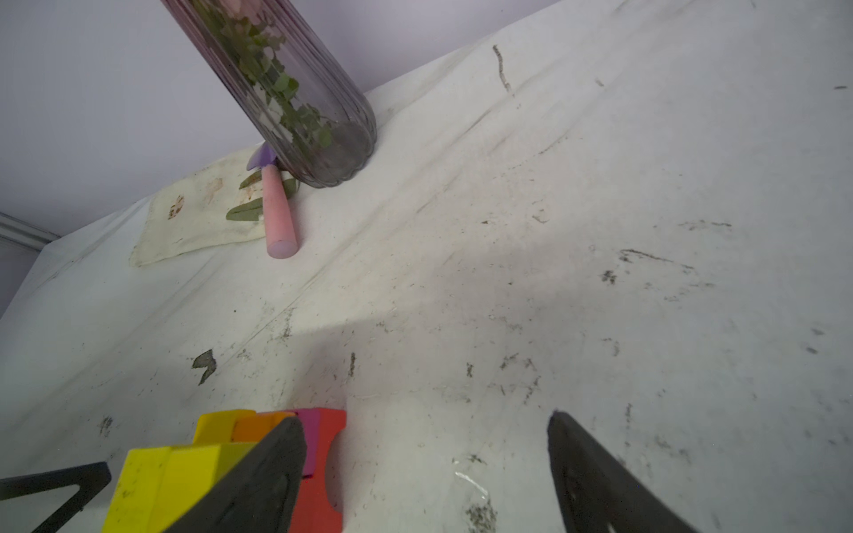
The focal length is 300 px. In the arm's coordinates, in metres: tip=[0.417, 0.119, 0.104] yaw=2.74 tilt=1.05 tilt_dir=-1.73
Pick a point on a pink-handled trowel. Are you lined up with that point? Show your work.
Pink-handled trowel: at (282, 247)
Going straight down, the gripper lands at: (481, 436)
Error right in the picture: about -0.160 m
Error up in the picture: about 0.142 m
Picture right, in the arm's axes = (cos(yaw), sin(yaw)) = (cos(2.74), sin(2.74)) = (-0.920, 0.391)
Picture up, in the arm's axes = (-sin(yaw), cos(yaw)) = (-0.391, -0.920)
Move = error right * picture right + error up * picture up = -0.160 * (-0.920, 0.391) + 0.142 * (-0.391, -0.920) = (0.092, -0.193) m
Goal = tip + move = (0.417, 0.119) + (0.092, -0.193) = (0.509, -0.074) m
Length of the move = sqrt(0.092^2 + (-0.193)^2) = 0.214 m
Lined up (within 0.02 m)? 0.214 >= 0.02, so no
